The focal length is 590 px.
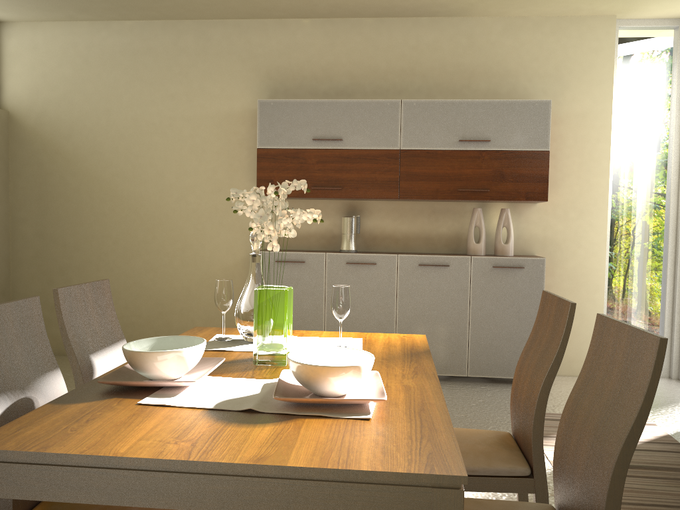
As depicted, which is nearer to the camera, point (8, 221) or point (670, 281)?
point (670, 281)

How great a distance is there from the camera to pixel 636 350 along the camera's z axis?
1382mm

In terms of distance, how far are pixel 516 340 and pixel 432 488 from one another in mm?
3779

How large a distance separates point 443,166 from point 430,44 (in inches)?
43.8

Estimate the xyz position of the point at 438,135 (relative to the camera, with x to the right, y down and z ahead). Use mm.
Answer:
(777, -945, 4642)

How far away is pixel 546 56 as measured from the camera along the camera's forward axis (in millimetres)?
4867

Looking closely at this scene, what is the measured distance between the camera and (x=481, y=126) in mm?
4608

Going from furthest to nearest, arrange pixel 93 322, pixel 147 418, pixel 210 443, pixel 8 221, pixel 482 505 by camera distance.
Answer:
pixel 8 221, pixel 93 322, pixel 482 505, pixel 147 418, pixel 210 443

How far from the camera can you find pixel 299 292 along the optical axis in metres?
4.80

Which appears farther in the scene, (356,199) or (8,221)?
(8,221)

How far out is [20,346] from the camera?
165cm

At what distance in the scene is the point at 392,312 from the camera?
474cm

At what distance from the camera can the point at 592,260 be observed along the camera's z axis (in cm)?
492

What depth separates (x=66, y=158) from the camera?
5280 millimetres

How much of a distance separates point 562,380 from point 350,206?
2.28m

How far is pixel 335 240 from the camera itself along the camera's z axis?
16.7 ft

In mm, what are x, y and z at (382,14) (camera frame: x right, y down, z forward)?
(356, -1998, 4901)

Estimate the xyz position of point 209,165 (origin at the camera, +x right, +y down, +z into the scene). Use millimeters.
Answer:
(-1144, -789, 5164)

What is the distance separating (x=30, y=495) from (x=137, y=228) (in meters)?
4.30

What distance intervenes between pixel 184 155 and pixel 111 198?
30.7 inches

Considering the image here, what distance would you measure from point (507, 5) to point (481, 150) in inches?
45.9

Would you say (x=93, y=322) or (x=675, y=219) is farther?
(x=675, y=219)

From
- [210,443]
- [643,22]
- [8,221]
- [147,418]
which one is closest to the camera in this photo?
[210,443]
